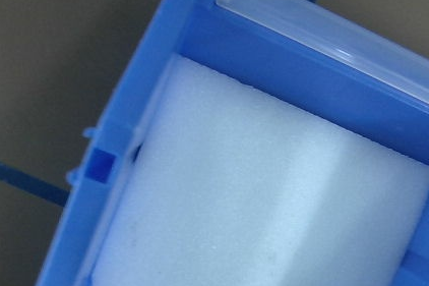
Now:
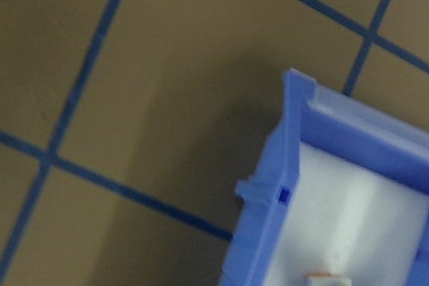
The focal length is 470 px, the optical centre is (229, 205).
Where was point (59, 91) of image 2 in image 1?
out of view
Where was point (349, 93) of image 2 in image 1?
out of view
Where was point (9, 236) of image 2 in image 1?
out of view
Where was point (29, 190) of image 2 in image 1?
out of view
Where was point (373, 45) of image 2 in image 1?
out of view
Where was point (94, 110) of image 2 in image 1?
out of view
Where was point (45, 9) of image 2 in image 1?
out of view
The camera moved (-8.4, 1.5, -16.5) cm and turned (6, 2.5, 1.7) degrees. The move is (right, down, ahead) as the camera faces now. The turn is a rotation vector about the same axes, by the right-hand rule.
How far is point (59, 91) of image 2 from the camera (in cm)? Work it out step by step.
Same point in image 1: out of view, so can't triangulate
Depth by eye ~ 42.2 cm
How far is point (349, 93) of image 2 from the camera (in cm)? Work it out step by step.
Same point in image 1: out of view, so can't triangulate
Depth by eye ~ 47.5 cm
